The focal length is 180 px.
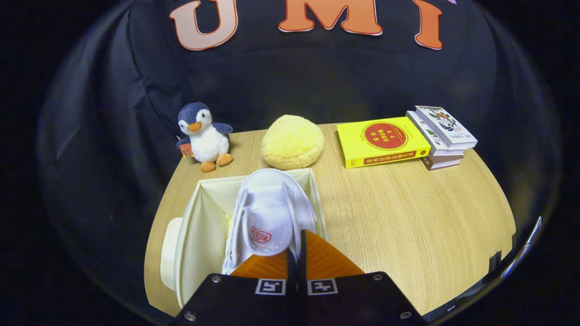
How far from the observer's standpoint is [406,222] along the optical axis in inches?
12.79

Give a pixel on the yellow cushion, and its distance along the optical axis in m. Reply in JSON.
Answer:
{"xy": [291, 141], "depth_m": 0.422}

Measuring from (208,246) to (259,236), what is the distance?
209 mm

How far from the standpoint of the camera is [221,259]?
286mm

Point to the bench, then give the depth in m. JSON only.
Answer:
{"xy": [411, 217], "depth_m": 0.331}

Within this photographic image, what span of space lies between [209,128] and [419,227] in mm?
621

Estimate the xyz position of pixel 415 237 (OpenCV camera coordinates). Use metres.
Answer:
(0.271, 0.190, 0.292)

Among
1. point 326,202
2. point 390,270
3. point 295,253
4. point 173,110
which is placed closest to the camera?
point 295,253

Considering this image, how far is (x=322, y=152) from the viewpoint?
0.527 m

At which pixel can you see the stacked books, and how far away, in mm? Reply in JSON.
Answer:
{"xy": [447, 128], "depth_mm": 411}

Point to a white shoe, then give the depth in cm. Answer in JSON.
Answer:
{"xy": [268, 217], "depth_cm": 14.4}

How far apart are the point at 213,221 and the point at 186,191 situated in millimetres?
247

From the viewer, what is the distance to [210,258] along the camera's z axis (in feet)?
0.823

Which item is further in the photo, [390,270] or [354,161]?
[354,161]

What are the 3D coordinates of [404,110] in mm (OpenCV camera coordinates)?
(483, -253, 621)

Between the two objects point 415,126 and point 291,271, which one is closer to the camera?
point 291,271

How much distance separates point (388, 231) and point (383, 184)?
0.144 m

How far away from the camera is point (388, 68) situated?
50.3 cm

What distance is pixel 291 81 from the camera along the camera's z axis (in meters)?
0.589

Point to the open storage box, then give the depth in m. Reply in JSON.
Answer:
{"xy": [202, 222], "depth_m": 0.269}

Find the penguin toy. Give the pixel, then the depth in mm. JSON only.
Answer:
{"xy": [203, 137], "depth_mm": 480}

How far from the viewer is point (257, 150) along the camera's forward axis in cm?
57.0

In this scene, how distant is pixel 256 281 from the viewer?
6.7 centimetres
